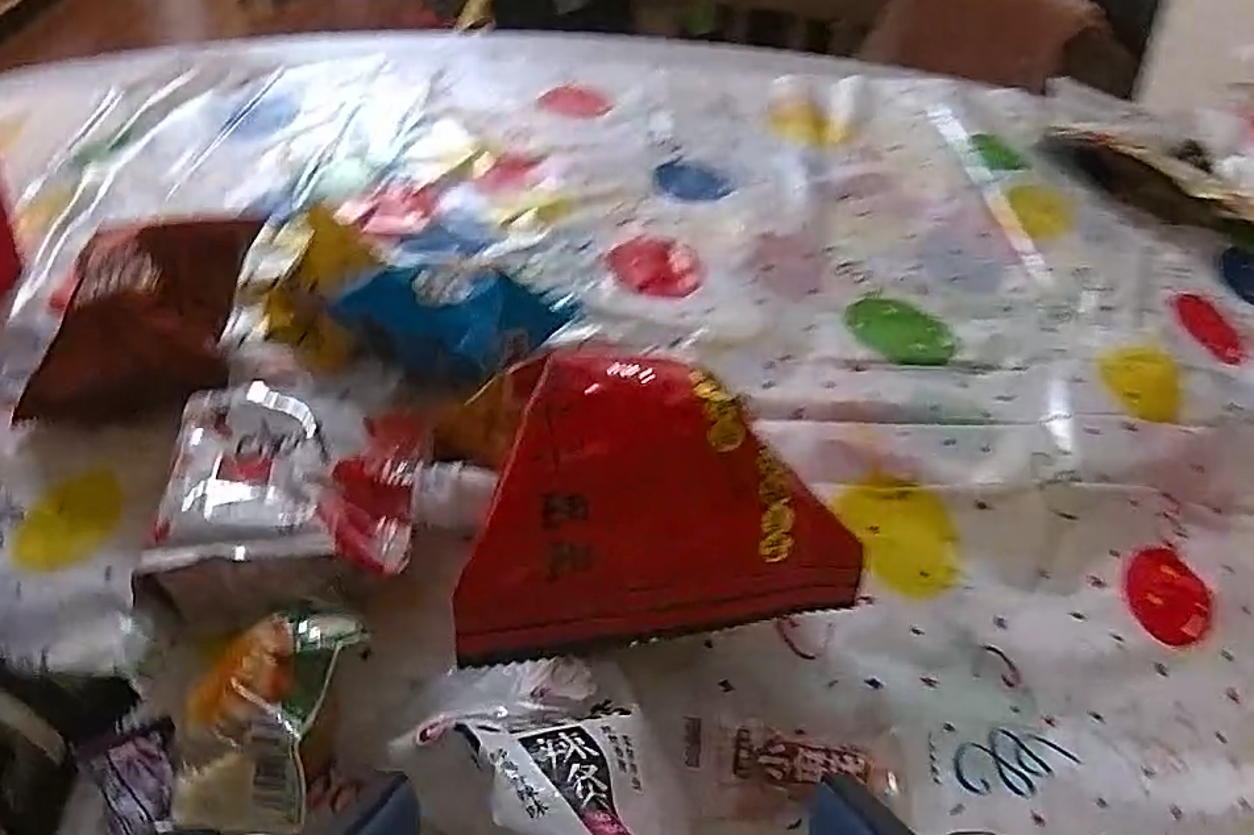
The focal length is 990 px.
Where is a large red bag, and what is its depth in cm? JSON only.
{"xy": [652, 522], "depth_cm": 23.7}
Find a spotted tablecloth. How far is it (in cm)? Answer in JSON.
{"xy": [1216, 800], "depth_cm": 23.8}
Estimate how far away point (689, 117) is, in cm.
50.1
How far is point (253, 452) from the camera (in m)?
0.27
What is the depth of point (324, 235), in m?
0.33
